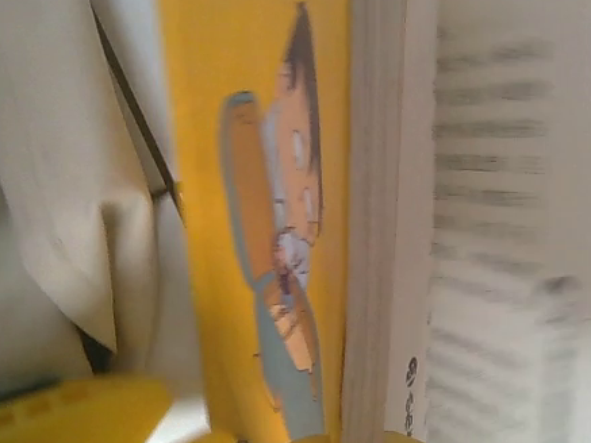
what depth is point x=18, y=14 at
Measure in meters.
~0.183 meters
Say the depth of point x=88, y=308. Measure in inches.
~7.3 inches
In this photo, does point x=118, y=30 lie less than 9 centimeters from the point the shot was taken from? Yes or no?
no
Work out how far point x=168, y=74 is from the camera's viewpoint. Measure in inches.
~6.8 inches
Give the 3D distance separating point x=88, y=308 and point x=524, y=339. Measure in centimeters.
~14.2 centimeters
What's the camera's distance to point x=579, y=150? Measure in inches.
~5.5 inches
